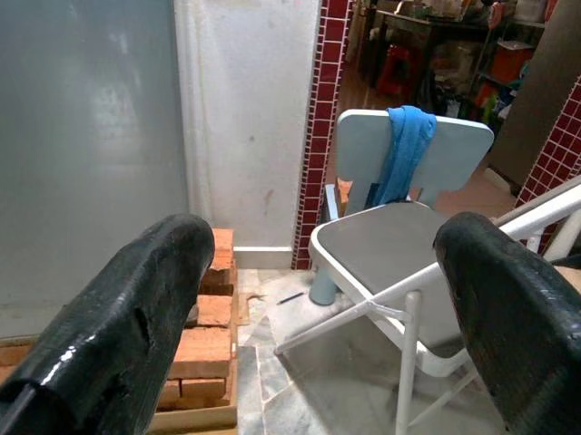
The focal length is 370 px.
the spot at (168, 205) distance to camera (inches): 25
the spot at (78, 34) to the spot at (176, 28) dist (inches): 5
nearest to cam (the spot at (256, 69)|the spot at (89, 43)): spot at (89, 43)
range to the spot at (78, 34) (inches): 19
the spot at (176, 28) depth (from camera) (inches): 20
distance between the spot at (168, 205) and the spot at (89, 43) (inches): 10
true distance the spot at (73, 66) to the spot at (545, 217) (inches): 24
